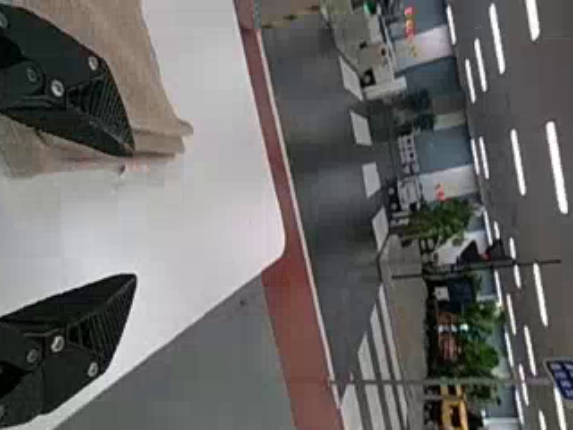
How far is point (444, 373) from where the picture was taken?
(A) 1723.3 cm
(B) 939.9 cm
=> B
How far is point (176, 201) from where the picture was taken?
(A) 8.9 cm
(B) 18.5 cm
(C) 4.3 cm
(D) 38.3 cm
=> D
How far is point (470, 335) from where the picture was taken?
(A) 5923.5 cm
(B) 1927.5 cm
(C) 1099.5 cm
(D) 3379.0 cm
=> C
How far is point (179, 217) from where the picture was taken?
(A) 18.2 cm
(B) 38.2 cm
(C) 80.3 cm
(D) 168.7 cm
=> B
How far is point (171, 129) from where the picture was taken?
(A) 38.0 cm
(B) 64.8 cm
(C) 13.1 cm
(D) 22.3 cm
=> A
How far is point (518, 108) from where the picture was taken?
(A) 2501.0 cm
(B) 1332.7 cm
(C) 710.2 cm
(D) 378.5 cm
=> C
